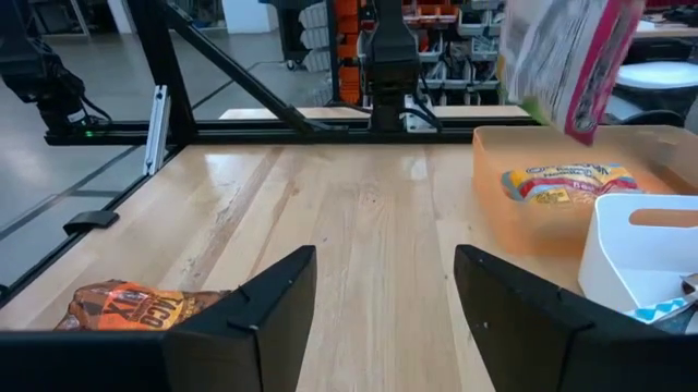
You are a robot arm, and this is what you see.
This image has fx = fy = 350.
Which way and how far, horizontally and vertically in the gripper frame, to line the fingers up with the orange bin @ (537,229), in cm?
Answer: Go 16.7 centimeters right and 9.1 centimeters down.
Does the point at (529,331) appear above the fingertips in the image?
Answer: No.
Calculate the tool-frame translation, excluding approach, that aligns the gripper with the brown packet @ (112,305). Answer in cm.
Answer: Go 21.1 centimeters left and 13.2 centimeters down.
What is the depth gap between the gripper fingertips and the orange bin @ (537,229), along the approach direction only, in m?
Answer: Estimated 0.208 meters.
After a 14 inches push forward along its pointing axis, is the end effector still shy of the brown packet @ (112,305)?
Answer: No.
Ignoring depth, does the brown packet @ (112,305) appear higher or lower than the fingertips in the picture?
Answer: The brown packet @ (112,305) is lower in the picture.
